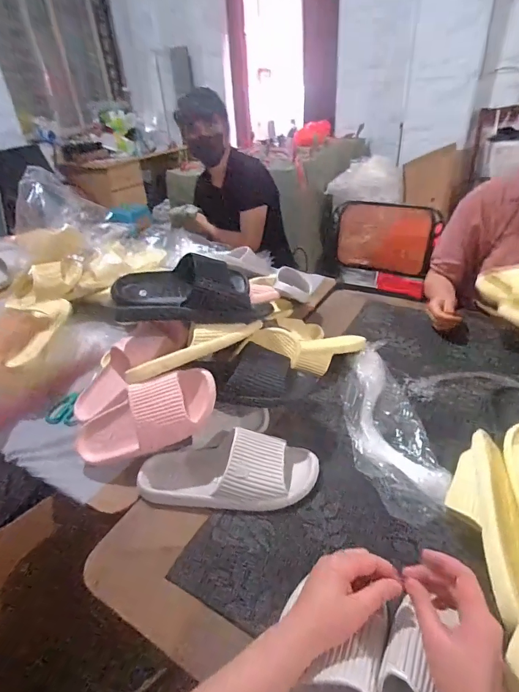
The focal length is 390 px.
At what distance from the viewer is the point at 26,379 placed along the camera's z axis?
0.788m

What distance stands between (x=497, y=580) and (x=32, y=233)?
1.264 m

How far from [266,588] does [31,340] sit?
0.660 metres

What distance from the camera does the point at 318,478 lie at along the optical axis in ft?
2.065

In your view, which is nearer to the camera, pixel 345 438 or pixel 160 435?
pixel 160 435

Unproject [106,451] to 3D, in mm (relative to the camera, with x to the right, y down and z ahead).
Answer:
(-256, 177, 648)

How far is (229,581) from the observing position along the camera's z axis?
19.99 inches

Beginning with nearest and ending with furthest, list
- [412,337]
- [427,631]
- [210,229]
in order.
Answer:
[427,631] → [412,337] → [210,229]

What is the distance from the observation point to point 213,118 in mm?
1278

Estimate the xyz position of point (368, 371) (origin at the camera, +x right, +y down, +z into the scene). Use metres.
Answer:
(0.227, 0.053, 0.809)

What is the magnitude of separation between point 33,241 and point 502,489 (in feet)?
4.048

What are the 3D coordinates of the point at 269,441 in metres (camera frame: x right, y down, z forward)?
(0.017, 0.157, 0.636)

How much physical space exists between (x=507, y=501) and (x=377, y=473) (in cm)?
17.7

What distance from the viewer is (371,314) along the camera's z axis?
1025 millimetres

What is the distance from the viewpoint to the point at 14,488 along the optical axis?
2.990ft

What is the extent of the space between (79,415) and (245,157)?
1.104 meters

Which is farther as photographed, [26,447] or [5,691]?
[26,447]

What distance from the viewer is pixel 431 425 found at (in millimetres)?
714

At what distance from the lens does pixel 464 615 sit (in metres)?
0.370

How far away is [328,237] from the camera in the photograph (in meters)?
2.502

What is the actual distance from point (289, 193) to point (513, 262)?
4.674 ft

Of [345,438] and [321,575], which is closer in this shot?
[321,575]

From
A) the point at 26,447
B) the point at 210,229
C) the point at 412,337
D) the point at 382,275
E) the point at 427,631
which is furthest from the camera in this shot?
the point at 382,275
